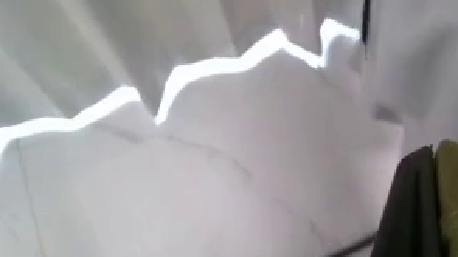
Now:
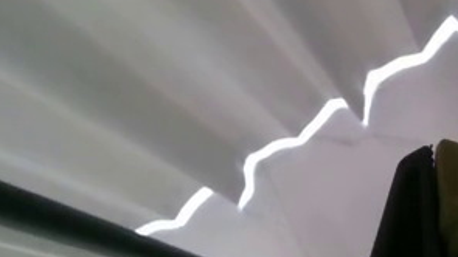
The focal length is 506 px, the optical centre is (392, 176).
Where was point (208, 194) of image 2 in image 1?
out of view
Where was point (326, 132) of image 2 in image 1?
[110, 122]
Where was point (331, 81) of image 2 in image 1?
[124, 65]
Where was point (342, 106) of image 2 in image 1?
[135, 97]
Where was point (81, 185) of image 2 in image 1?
out of view
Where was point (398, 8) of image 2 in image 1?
[217, 3]
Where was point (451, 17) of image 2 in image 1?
[278, 31]
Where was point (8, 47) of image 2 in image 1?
out of view
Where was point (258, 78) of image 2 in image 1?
[22, 33]
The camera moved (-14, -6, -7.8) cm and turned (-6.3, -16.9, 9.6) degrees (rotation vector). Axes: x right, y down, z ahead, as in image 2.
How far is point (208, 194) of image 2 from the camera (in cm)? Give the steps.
In image 1: out of view, so can't triangulate
Depth by eye: about 141.8 cm
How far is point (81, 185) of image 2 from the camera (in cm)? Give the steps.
In image 1: out of view, so can't triangulate
Depth by eye: about 114.9 cm
